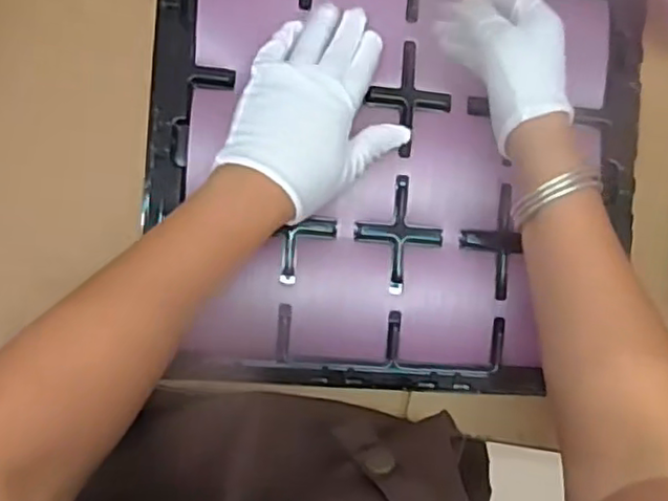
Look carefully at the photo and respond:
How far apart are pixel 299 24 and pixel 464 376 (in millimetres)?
291

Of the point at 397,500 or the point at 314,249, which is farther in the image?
the point at 314,249

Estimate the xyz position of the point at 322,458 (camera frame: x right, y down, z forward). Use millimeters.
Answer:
(-6, 114, 373)

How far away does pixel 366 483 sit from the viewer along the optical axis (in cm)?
34.7

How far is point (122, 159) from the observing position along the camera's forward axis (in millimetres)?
512

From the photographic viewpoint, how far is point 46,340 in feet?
1.270

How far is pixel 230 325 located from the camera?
508 mm

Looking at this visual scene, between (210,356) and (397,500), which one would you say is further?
(210,356)

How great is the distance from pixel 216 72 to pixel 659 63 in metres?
0.347

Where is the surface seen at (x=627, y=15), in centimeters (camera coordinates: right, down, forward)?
(23.6, -18.9, 54.0)

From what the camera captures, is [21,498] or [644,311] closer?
[21,498]

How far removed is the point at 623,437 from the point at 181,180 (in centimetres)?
34.8

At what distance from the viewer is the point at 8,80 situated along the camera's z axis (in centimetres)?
50.1

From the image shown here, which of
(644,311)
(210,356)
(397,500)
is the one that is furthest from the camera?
(210,356)

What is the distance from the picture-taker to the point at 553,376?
0.437m

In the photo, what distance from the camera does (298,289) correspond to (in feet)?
1.694

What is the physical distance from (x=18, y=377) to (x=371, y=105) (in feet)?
1.006

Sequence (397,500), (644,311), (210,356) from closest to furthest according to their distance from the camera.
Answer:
(397,500) < (644,311) < (210,356)

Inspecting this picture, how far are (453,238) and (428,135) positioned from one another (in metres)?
0.081

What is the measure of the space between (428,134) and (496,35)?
10.3 centimetres

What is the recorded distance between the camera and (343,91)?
49.7 centimetres

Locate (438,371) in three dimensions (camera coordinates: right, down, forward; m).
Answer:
(0.080, 0.092, 0.514)

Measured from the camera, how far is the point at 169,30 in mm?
521
